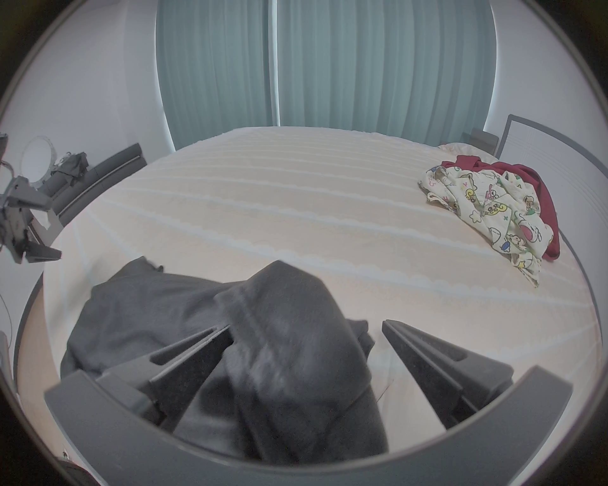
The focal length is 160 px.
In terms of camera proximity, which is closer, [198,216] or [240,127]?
[198,216]

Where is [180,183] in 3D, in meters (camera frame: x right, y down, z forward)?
(-0.310, -0.148, 0.337)

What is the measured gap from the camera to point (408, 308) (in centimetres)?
12.9

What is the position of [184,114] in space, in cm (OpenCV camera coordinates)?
(-136.6, -147.8, 131.0)

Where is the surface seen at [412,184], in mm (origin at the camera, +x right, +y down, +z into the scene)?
(246, -133, 318)

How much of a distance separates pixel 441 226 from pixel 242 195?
13.25 inches

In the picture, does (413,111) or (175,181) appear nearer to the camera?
(175,181)

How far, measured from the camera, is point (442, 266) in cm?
15.9

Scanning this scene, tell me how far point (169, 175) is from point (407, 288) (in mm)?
631

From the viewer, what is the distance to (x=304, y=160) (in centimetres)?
40.6

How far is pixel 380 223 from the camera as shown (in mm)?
214

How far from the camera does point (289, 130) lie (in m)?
0.87

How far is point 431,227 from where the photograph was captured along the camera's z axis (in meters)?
0.21

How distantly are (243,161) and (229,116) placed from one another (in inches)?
57.63

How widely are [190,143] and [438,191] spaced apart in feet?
7.98

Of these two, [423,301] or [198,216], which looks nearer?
[423,301]

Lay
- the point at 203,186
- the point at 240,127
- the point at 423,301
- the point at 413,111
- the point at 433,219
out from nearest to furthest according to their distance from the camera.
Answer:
1. the point at 423,301
2. the point at 433,219
3. the point at 203,186
4. the point at 413,111
5. the point at 240,127

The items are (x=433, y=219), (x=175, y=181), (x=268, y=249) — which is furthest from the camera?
(x=175, y=181)

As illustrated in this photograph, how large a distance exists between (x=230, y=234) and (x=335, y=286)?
0.469ft

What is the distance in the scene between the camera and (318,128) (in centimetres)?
92.0

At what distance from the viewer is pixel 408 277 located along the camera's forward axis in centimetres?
15.3

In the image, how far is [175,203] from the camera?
0.871ft

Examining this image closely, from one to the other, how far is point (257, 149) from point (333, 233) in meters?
0.48
